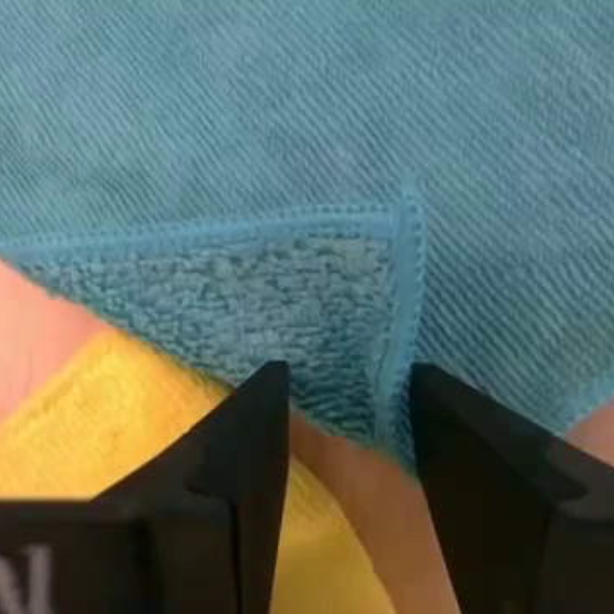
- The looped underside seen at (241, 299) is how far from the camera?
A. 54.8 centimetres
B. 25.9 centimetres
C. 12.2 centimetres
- C.
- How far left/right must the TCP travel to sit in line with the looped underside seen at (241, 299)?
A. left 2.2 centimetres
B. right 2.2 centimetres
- A.
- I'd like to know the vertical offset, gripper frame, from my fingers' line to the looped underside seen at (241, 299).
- Up 1.5 centimetres
